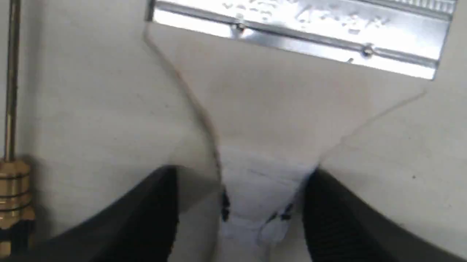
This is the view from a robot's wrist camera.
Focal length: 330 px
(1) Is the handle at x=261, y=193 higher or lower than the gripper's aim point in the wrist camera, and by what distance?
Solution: Up 0.006 metres.
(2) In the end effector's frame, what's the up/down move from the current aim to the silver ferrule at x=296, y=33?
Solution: Up 0.058 metres.
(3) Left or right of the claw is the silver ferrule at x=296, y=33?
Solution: Right.
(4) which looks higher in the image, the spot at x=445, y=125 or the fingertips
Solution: The spot at x=445, y=125.
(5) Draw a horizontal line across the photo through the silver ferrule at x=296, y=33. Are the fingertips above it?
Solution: No.
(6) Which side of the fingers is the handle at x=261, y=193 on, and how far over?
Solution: Right 0.007 metres.
